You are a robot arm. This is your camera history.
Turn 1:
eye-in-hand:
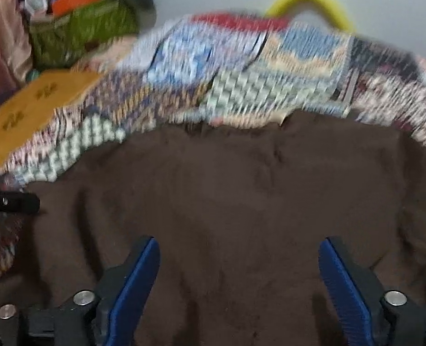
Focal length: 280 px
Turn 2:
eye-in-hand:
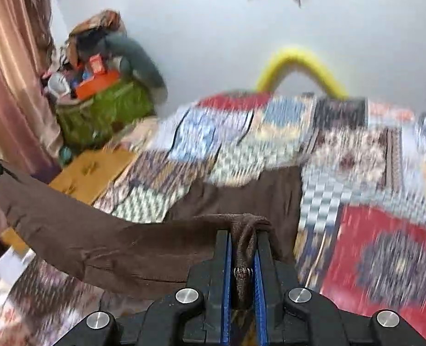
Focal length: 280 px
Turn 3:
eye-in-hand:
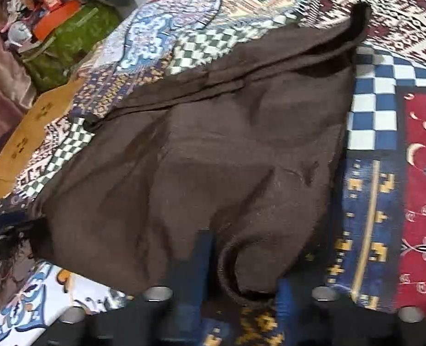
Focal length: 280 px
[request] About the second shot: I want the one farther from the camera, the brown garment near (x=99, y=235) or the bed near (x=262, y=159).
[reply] the bed
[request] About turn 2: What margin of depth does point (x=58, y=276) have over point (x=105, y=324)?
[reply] approx. 42.0cm
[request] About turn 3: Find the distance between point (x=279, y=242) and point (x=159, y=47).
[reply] approx. 47.6cm
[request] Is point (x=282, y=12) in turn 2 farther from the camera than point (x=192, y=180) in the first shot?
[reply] yes
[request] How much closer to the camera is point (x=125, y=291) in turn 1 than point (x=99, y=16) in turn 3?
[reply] 126.3cm
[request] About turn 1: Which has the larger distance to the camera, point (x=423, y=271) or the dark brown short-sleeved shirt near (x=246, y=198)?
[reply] the dark brown short-sleeved shirt near (x=246, y=198)
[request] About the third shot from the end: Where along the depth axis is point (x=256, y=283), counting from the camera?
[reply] approx. 16.4cm
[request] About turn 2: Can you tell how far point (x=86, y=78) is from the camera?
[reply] approx. 159.1cm
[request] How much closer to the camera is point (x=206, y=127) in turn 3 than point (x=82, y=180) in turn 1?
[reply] 6.9cm
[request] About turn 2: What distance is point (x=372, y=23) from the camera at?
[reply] approx. 107.2cm
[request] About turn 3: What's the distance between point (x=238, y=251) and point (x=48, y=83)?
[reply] approx. 183.3cm
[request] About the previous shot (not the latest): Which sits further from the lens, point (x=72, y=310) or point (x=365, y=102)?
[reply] point (x=365, y=102)
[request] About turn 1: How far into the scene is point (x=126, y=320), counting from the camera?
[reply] approx. 7.4cm
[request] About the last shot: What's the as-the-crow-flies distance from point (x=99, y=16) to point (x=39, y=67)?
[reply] approx. 47.1cm
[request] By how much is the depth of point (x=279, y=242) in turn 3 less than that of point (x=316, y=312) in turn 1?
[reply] 2.9cm
